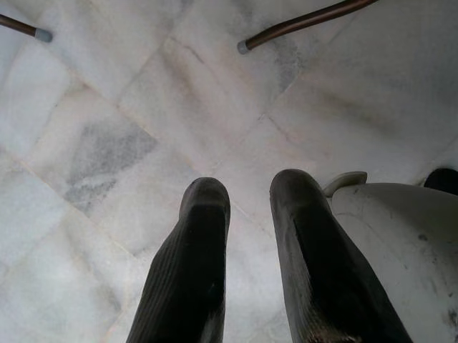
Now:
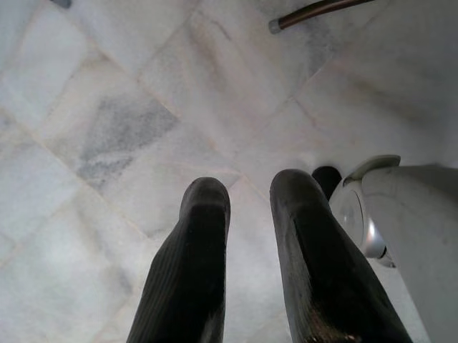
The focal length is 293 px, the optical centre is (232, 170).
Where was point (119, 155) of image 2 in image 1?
[103, 178]
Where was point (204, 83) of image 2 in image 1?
[179, 105]
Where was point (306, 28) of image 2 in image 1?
[274, 47]
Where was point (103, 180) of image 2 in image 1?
[89, 202]
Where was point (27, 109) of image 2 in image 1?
[16, 138]
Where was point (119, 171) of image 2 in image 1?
[103, 193]
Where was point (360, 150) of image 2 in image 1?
[334, 162]
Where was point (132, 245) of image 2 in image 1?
[119, 264]
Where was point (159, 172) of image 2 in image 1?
[141, 192]
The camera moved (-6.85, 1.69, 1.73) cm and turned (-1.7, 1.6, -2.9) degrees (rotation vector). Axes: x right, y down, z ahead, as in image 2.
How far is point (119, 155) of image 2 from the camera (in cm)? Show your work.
Match in image 1: (103, 178)
Lens distortion: small
Without the rotation = (103, 178) rotated by (1.7, -1.6, 2.9) degrees = (93, 163)
Parallax in x = 93 - 119 = -26 px
Pixels from centre = 93 - 232 = -139 px
Depth = (focal length * move right - pixels from centre * move ahead) / parallax = (293 * (-6.85) - (-139) * 1.73) / (-26) = (-2007.05 - (-240.47)) / (-26) = -1766.58 / (-26) = 67.9 cm
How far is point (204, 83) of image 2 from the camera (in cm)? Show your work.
Match in image 1: (179, 105)
Lens distortion: small
Without the rotation = (179, 105) rotated by (1.7, -1.6, 2.9) degrees = (174, 93)
Parallax in x = 174 - 204 = -30 px
Pixels from centre = 174 - 232 = -58 px
Depth = (focal length * move right - pixels from centre * move ahead) / parallax = (293 * (-6.85) - (-58) * 1.73) / (-30) = (-2007.05 - (-100.34)) / (-30) = -1906.71 / (-30) = 63.6 cm
